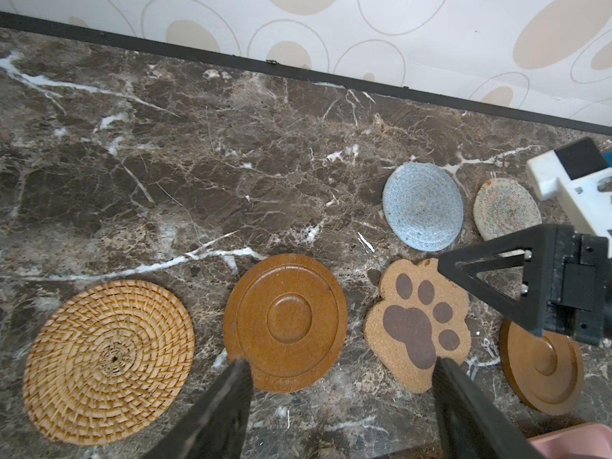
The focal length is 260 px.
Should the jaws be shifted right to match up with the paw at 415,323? yes
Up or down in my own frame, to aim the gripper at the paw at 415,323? down
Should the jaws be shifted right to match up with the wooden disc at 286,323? no
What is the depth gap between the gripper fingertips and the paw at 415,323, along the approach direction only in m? approximately 0.137 m
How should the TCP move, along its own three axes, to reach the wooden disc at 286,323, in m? left: 0.049 m / down: 0.093 m / forward: 0.114 m
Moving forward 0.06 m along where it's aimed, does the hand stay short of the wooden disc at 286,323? yes
